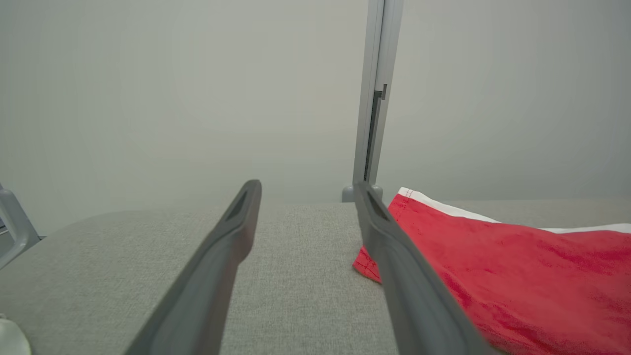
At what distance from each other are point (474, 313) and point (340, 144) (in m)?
0.460

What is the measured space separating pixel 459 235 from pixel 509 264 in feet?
0.175

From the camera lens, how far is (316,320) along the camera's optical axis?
190 mm

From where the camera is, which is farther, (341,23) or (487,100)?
(487,100)

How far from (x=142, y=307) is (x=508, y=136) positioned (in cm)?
77.3

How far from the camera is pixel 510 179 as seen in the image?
65.0 centimetres

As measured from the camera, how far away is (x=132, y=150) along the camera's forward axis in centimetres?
57.7

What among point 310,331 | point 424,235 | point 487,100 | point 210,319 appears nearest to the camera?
point 210,319

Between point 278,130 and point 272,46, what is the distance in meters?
0.178

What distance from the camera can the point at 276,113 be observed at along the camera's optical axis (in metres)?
0.552

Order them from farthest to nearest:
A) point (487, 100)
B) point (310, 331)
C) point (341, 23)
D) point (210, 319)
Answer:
point (487, 100)
point (341, 23)
point (310, 331)
point (210, 319)

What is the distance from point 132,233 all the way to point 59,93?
1.543 ft

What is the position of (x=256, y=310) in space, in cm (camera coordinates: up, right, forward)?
(-11.5, -4.8, 19.8)

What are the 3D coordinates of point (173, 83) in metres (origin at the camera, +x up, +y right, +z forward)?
(0.189, -0.303, 0.514)

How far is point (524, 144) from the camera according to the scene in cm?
60.4

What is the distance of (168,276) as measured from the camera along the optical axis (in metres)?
0.232

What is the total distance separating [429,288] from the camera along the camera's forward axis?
61mm

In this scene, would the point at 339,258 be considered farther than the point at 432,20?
No

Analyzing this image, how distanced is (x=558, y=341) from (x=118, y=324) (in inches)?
12.37

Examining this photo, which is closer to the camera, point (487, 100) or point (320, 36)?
point (320, 36)

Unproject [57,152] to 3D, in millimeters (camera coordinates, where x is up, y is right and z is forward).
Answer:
(47, -635, 570)

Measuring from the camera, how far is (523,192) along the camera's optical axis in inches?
26.40

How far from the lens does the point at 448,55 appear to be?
0.512m
